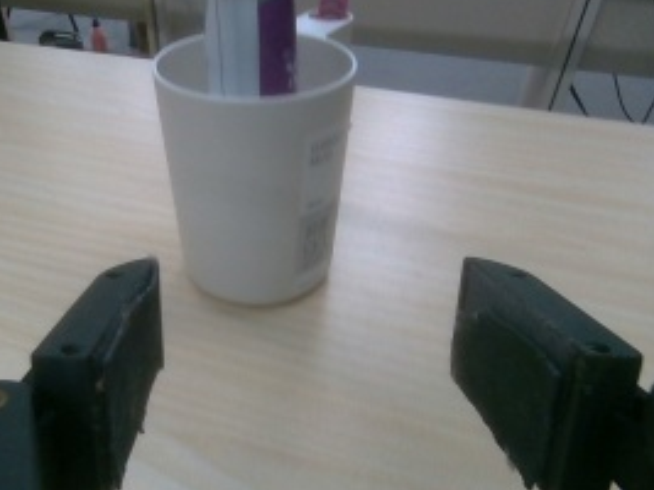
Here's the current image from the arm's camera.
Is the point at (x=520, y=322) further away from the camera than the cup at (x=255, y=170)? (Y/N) N.
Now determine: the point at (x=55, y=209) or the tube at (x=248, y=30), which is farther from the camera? The point at (x=55, y=209).
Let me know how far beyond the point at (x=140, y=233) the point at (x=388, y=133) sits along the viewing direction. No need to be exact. 11 cm.
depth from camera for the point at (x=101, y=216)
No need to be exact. 28 cm.
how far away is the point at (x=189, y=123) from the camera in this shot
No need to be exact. 18 cm.
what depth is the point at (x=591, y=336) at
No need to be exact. 8 cm.
